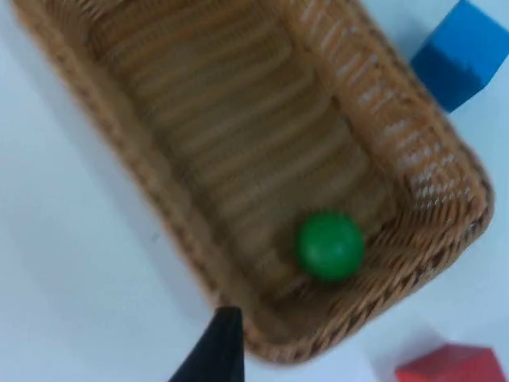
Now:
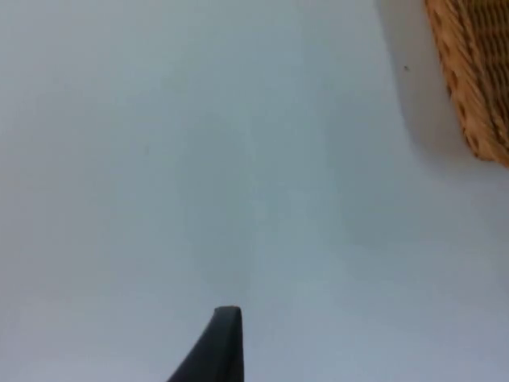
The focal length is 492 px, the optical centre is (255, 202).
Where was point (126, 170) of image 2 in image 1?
out of view
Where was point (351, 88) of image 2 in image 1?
[88, 283]
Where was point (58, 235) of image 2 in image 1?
out of view
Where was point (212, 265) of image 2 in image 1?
out of view
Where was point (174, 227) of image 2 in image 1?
out of view
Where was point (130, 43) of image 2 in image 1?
out of view
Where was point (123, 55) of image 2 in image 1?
out of view
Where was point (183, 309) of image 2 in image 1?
out of view
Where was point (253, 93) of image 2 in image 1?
out of view
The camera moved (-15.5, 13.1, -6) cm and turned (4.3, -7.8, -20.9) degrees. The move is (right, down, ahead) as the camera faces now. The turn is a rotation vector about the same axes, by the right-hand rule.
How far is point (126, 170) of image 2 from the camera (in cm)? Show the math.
Match in image 1: out of view, so can't triangulate
Estimated depth ≈ 35.7 cm
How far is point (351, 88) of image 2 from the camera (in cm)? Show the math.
Match in image 1: (88, 283)
Lens distortion: small
With the camera's turn undone = (88, 283) rotated by (-4.3, 7.8, 20.9) degrees = (134, 265)
Shift in x = 134 - 351 = -217 px
Pixels from centre = 134 - 255 = -121 px
Depth = (focal length × move right - pixels from centre × move ahead) / shift = (492 × (-15.5) - (-121) × (-6)) / (-217) = (-7626 - 726) / (-217) = -8352 / (-217) = 38.5 cm
